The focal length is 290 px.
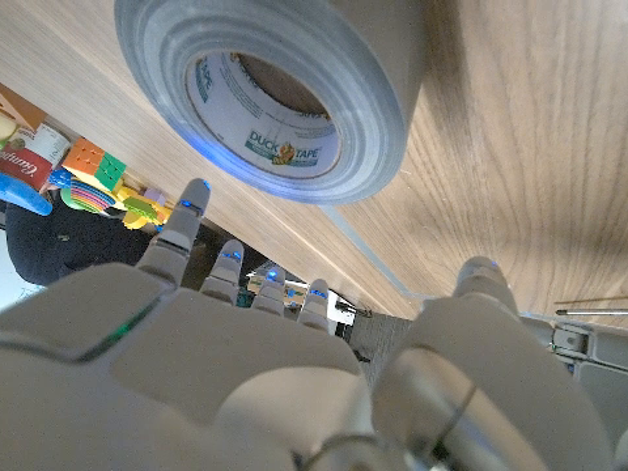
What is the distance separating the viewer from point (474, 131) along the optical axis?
166 millimetres

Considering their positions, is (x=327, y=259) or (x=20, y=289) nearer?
(x=327, y=259)

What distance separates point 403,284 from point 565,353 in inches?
10.31

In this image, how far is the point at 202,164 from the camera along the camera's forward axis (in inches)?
12.49

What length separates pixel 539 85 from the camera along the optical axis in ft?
0.44

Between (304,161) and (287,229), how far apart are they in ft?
0.77

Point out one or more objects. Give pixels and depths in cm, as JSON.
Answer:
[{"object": "tape", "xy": [264, 94], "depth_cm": 18.9}]

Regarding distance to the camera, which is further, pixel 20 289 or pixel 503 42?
pixel 20 289

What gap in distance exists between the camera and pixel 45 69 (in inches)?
10.09

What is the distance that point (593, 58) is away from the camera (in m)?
0.12

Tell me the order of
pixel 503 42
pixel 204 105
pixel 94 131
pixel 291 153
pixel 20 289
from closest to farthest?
pixel 503 42, pixel 204 105, pixel 291 153, pixel 94 131, pixel 20 289

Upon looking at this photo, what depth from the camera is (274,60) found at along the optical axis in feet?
0.36

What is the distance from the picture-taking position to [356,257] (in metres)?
0.41

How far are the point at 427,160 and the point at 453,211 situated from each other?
6.4cm

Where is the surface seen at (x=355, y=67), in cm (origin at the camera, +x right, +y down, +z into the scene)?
(1.4, -5.4, 10.1)

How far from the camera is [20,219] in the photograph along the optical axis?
899 mm

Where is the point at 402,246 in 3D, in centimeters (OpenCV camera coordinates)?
(10.3, 1.2, 33.3)

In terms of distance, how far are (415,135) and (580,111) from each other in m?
0.08
